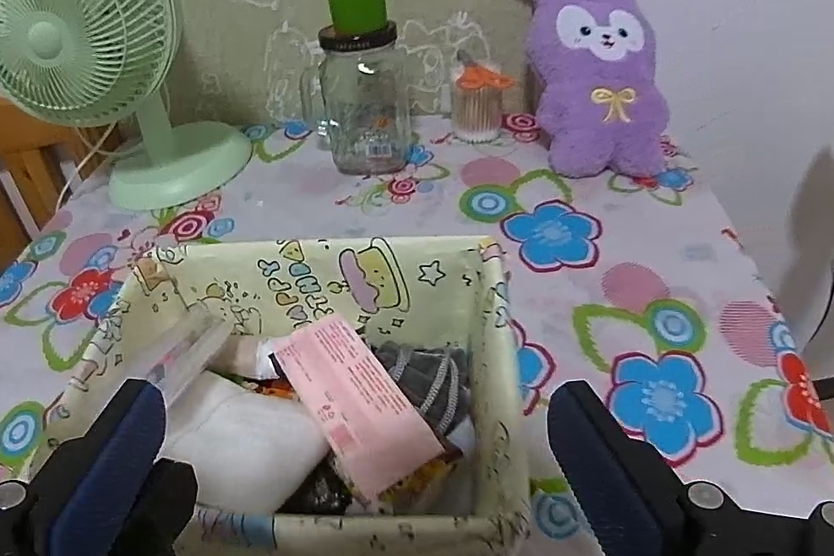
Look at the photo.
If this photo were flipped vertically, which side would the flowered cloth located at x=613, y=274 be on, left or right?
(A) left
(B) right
B

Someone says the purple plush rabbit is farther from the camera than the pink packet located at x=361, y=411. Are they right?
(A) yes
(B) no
A

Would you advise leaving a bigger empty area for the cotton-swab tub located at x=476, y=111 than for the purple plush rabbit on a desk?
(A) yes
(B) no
B

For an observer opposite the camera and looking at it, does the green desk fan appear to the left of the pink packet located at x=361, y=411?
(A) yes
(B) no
B

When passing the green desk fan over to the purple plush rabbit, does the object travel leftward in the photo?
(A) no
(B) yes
A

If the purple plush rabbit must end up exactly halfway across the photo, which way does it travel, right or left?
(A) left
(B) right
A

